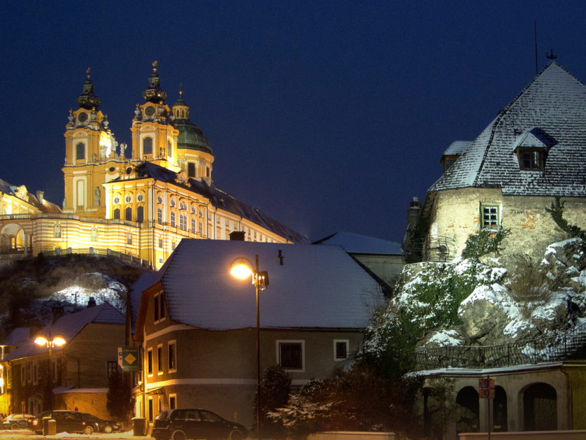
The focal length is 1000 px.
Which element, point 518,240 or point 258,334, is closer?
point 258,334

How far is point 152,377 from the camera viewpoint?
46524mm

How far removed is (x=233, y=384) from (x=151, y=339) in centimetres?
627

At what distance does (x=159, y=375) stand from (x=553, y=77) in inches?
905

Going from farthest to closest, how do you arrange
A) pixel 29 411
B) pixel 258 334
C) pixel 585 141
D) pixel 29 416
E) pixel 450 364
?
pixel 29 411
pixel 29 416
pixel 585 141
pixel 450 364
pixel 258 334

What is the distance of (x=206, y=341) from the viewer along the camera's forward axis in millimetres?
42529

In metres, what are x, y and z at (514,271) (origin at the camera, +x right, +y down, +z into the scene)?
(9.18, 2.14, 41.58)

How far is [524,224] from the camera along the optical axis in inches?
1716

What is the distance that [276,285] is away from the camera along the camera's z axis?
46.3 meters

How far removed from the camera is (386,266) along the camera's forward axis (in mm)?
57491

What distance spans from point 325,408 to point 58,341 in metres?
29.7

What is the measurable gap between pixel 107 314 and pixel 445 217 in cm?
2783

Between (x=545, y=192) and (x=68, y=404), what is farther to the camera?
(x=68, y=404)

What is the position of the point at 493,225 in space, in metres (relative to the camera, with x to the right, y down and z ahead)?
(8.72, 0.24, 43.66)

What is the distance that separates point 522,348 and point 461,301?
5401mm

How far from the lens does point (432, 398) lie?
117 feet

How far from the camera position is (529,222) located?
4355 centimetres

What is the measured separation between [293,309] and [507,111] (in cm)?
1344

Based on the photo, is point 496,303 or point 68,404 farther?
point 68,404

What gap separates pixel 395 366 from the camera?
36.5 m

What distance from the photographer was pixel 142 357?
48897mm

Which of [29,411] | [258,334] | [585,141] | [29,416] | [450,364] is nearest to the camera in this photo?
[258,334]

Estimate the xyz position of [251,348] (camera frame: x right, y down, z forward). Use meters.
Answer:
(-1.78, 5.52, 43.17)
